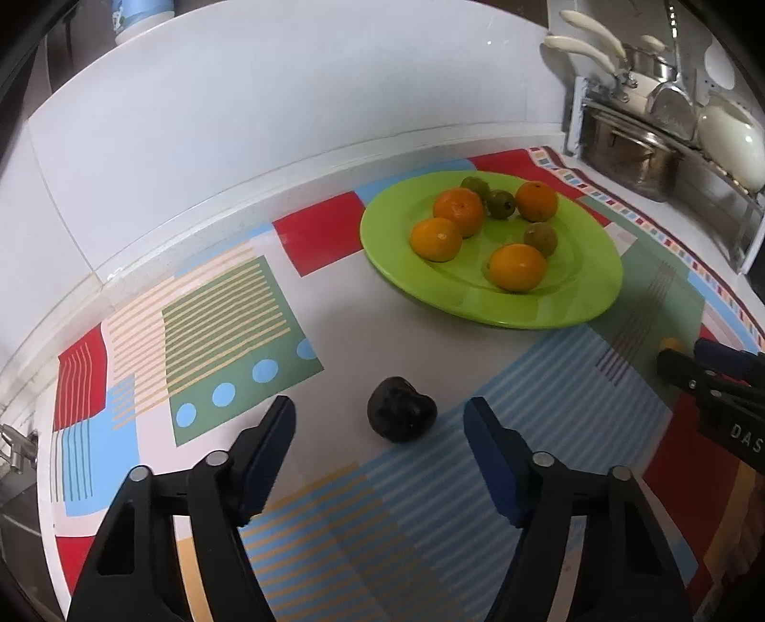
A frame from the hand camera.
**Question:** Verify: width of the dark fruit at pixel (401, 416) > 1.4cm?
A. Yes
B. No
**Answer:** A. Yes

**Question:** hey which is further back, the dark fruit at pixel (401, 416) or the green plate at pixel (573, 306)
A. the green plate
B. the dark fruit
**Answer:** A. the green plate

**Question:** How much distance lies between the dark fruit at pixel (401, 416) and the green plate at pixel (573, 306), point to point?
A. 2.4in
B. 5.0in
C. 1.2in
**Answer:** B. 5.0in

